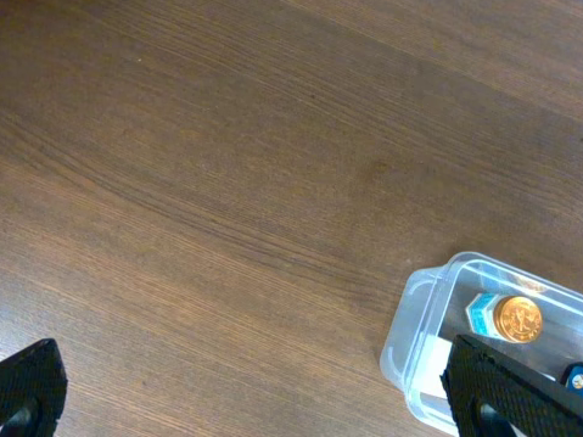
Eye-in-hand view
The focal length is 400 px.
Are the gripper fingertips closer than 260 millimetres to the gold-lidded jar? Nope
